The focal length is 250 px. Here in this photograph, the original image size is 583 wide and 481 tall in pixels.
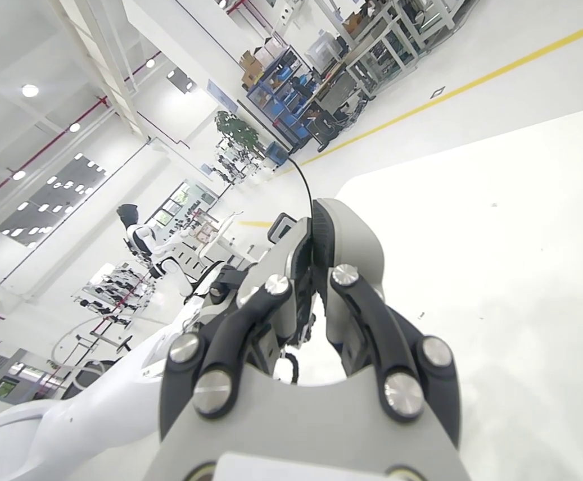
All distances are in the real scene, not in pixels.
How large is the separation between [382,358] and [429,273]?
0.376 metres

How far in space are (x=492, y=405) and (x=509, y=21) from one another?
333.8cm

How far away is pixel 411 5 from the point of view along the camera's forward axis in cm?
294.1

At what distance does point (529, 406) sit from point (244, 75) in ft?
17.252

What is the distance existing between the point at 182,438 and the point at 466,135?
6.736 ft

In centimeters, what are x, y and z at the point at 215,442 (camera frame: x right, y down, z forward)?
(-1.5, 4.1, 5.8)

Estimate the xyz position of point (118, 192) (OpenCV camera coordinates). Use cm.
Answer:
(-408.3, -119.9, 622.2)

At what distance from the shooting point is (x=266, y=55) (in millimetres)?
4335

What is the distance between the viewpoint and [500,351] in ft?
0.873

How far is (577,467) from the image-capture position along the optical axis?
0.190 metres

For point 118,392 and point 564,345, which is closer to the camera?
point 564,345

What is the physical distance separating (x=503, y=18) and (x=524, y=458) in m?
3.522

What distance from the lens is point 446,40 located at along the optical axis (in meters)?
2.801

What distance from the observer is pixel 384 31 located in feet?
9.797

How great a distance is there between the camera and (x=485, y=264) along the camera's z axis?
0.325m

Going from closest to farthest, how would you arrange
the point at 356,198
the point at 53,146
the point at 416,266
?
the point at 416,266 < the point at 356,198 < the point at 53,146

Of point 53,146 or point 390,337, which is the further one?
point 53,146

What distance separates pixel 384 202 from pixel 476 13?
3879mm

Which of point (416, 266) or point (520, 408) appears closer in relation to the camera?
point (520, 408)

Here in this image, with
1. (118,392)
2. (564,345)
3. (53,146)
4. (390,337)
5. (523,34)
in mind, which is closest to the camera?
(390,337)

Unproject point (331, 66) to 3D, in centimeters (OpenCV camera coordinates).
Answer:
(67.4, -287.1, 377.7)

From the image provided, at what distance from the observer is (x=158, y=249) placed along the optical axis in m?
2.745

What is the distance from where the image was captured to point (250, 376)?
0.069m
